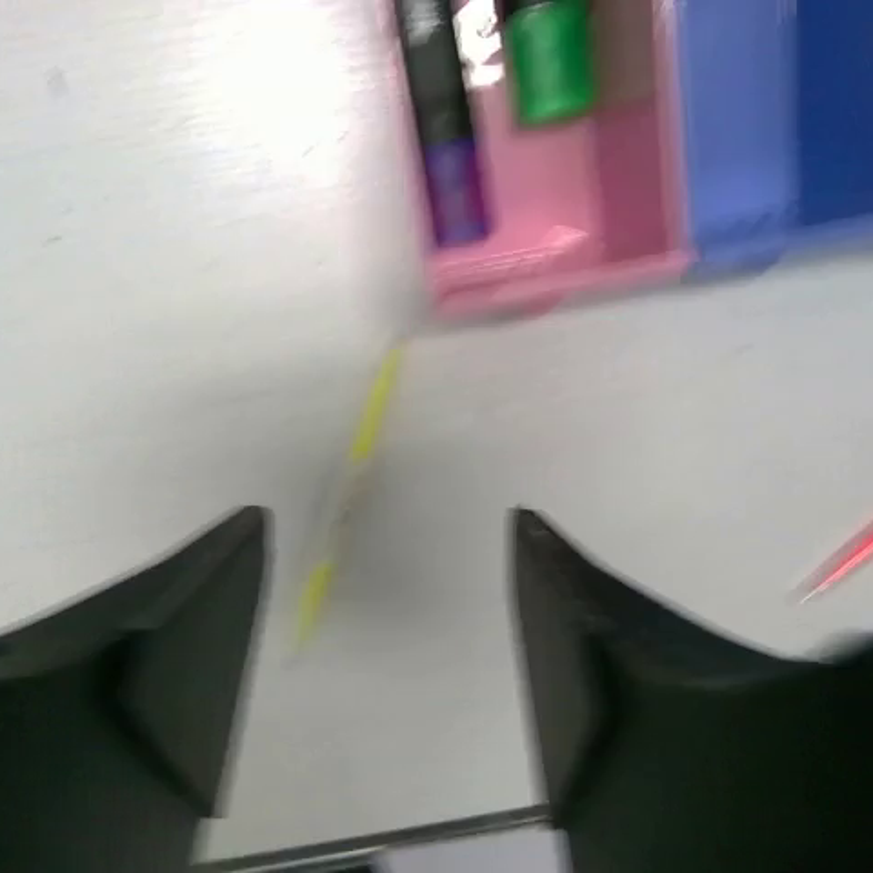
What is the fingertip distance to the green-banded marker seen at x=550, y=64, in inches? It's 6.8 inches.
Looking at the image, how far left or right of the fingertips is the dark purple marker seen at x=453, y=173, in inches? Should be 0.7 inches to the right.
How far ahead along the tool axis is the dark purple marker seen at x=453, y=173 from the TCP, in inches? That'd be 5.7 inches.
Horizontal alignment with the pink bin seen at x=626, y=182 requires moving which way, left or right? It's right for the pink bin seen at x=626, y=182.
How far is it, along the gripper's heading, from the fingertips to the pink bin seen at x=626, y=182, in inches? I'd say 5.2 inches.
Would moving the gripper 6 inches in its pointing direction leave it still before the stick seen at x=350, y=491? No.
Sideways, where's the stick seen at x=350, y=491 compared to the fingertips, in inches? Best guess: 0.8 inches to the left.
